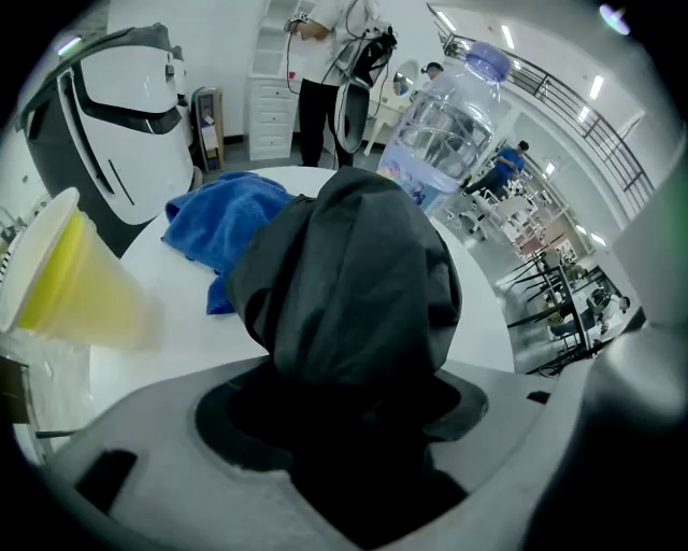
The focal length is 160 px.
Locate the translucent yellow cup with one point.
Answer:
(75,285)

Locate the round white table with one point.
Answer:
(184, 328)

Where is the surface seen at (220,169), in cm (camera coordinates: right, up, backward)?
(-104.4, 89.6, -104.4)

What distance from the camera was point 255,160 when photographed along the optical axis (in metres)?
1.228

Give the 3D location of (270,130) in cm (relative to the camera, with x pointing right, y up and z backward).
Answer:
(-63.5, 125.1, -106.4)

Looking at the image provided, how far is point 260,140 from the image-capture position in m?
1.100

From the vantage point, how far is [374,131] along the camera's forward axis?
1.684m

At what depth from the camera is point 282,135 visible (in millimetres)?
1151

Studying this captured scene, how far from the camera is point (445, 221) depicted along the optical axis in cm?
179.0

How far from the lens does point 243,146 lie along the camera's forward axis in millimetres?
1308

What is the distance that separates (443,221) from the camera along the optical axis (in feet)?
5.794

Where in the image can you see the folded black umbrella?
(355, 281)

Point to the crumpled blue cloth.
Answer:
[221,220]

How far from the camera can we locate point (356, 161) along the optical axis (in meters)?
1.788
